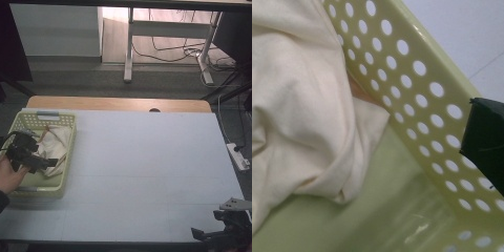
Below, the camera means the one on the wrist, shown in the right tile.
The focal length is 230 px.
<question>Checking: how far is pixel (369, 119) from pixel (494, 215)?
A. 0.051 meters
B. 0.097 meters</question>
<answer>B.</answer>
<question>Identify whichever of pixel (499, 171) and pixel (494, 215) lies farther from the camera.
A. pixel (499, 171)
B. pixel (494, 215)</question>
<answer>B.</answer>
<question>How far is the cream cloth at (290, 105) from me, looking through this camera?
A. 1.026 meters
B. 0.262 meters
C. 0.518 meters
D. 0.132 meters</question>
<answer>D.</answer>
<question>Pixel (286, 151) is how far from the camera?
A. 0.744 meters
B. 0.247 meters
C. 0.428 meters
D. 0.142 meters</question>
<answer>D.</answer>
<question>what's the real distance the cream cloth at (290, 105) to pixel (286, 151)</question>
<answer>0.032 meters</answer>
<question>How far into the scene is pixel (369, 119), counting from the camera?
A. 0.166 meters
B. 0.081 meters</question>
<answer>A.</answer>
